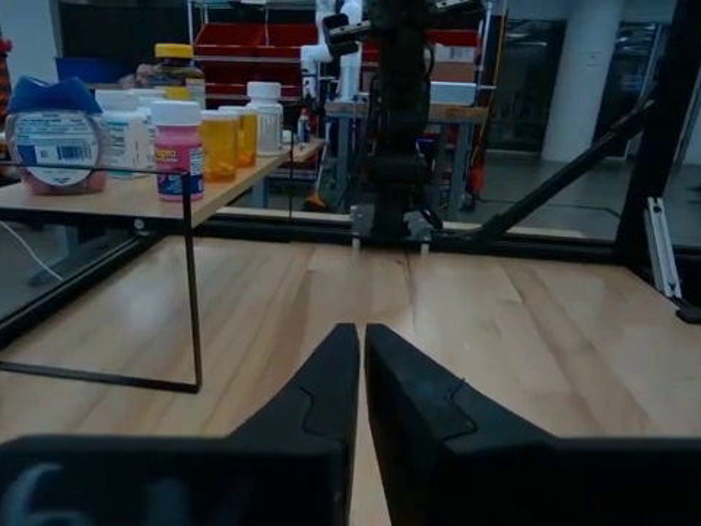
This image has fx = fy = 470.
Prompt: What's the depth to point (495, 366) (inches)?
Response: 17.9 in

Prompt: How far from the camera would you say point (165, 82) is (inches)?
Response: 22.9 in

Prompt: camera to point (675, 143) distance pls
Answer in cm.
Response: 68.2 cm

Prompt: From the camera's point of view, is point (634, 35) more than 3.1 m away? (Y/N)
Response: Y

